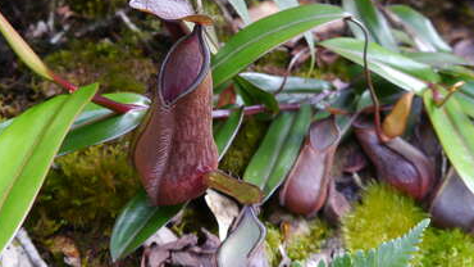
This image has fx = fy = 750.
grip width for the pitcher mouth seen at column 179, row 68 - 1.9 centimetres
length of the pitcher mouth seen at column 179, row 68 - 3.8 centimetres
